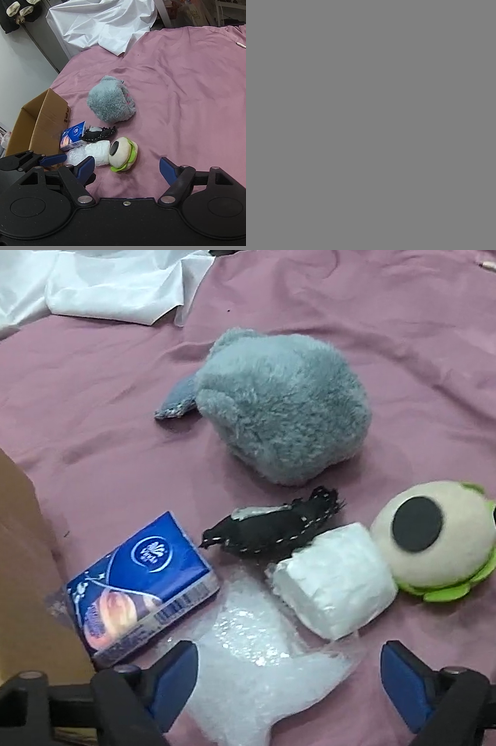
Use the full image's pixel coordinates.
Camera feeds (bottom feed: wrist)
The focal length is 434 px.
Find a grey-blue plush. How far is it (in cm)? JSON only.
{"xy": [281, 416], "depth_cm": 18.9}
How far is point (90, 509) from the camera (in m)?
0.256
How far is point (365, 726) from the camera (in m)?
0.161
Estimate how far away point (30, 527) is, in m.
0.203
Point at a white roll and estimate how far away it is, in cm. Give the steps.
Location: (336, 585)
Edge pixels: (293, 610), (382, 555)
Span in pixels = √((382 - 293)² + (610 - 555)²) = 105 px
Physical span ≈ 4.4 cm
Depth = focal length · physical span / span in pixels = 434 · 4.4 / 105 = 18.2 cm
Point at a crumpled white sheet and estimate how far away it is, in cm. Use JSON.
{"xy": [56, 256], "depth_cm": 49.6}
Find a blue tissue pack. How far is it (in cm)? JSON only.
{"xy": [143, 588], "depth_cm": 19.5}
